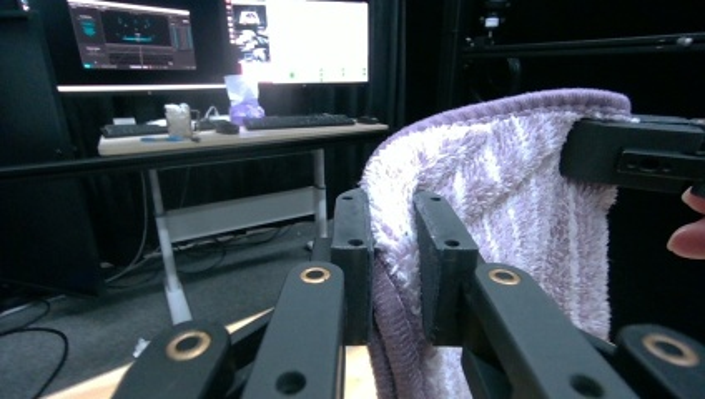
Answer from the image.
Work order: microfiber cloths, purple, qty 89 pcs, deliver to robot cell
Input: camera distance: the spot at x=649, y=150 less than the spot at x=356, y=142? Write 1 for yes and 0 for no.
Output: 1
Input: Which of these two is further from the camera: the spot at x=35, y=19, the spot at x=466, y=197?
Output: the spot at x=35, y=19
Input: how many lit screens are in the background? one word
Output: Two
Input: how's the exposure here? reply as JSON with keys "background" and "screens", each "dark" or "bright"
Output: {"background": "dark", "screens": "bright"}
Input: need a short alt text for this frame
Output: Gripper holding a purple and white cloth
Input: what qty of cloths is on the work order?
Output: 89 pcs
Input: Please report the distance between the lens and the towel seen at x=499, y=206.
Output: 139 mm
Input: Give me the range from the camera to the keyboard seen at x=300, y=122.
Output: 1462 mm
